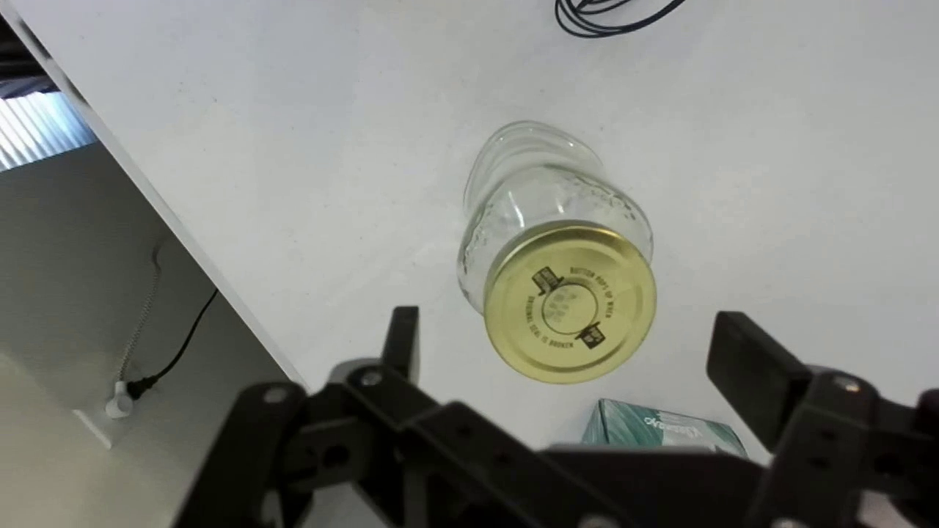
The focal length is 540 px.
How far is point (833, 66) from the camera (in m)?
0.328
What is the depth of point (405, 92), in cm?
34.4
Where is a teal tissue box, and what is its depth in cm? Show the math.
Location: (653, 428)
Opposite edges: (588, 421), (737, 436)
Size in the image = √((737 − 588)² + (436 − 421)²) = 150 px
Real size ≈ 11.7 cm
Distance = focal length × real size / size in the image = 540 × 11.7 / 150 = 42.1 cm
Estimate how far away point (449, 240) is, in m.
0.385
